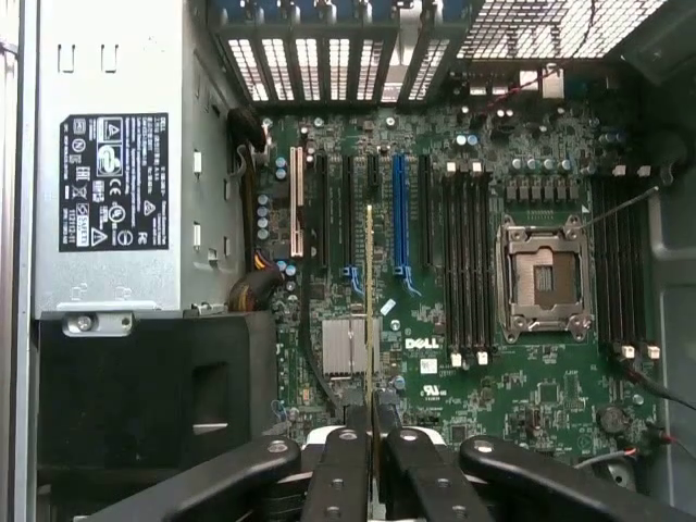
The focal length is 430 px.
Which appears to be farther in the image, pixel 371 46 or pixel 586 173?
pixel 586 173

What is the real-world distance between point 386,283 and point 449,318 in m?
0.06

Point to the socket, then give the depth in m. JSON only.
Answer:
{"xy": [544, 277], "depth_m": 0.344}

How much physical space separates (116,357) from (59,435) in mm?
43

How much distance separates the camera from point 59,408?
0.620ft

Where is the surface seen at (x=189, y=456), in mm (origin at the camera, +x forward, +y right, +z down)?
(192, -71, 86)

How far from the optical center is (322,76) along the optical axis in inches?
11.84

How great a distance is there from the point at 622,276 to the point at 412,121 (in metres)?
0.21

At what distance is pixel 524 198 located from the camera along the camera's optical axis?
34.4 cm

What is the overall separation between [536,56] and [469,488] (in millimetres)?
330

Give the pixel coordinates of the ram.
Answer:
(370, 285)

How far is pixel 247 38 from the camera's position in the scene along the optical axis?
0.25 metres

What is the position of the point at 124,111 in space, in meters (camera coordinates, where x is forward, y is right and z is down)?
(0.199, -0.104, -0.073)

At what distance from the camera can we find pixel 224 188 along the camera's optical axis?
0.28 meters

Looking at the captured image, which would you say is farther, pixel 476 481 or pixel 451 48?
pixel 451 48

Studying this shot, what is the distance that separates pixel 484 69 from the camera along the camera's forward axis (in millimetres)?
330

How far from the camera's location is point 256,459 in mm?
93

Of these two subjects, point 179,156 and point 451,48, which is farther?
point 451,48

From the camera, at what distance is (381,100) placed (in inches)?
13.50
